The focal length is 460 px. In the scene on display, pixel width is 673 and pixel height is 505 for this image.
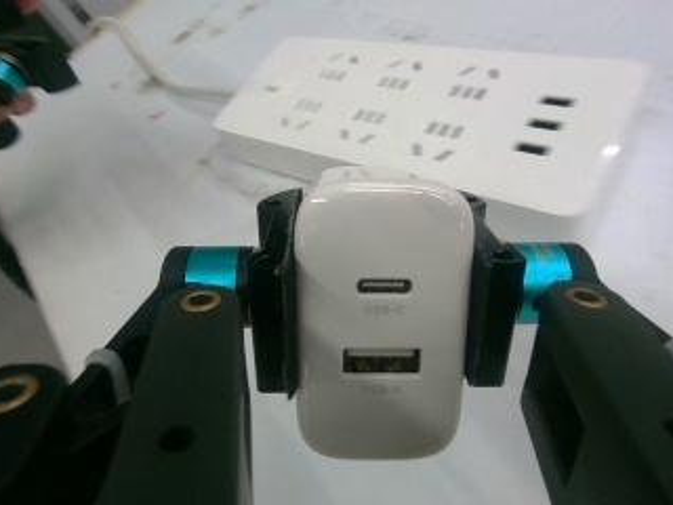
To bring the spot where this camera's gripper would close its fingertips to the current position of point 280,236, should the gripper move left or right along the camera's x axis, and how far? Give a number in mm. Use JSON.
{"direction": "left", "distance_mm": 19}

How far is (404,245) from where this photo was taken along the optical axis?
90mm

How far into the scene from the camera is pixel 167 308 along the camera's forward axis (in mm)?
75

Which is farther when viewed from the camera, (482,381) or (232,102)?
(232,102)

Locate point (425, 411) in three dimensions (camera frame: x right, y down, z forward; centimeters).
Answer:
(1.9, 3.4, 9.8)

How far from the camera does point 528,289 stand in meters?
0.09

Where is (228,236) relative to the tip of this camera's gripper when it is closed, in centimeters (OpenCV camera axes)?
(-7.0, -1.8, 15.4)

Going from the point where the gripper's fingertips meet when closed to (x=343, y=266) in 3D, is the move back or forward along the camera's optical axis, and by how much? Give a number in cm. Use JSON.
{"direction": "back", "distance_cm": 2.1}

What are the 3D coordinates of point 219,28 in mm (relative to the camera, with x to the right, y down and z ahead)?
(-109, -209, 422)

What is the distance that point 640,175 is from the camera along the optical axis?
199mm

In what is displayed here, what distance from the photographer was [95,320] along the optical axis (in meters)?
0.27

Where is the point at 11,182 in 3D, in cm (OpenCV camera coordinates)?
(-29.5, -6.4, 40.7)

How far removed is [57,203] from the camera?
0.35 m

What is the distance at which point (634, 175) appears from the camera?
20.0cm

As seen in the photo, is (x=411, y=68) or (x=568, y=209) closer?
(x=568, y=209)

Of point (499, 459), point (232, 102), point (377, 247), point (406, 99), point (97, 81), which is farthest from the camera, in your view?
point (97, 81)

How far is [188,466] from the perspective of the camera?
47 millimetres

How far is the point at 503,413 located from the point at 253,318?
0.394 feet

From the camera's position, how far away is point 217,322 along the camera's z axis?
0.235 feet

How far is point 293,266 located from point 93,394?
0.04m

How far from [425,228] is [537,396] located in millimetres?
36

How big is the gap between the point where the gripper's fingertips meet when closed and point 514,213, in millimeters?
99

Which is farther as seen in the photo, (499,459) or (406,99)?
(406,99)

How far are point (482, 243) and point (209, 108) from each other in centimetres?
30.9

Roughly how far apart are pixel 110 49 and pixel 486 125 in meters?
0.46

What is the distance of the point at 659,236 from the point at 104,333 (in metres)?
0.28

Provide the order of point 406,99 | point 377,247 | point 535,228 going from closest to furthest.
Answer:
point 377,247 < point 535,228 < point 406,99
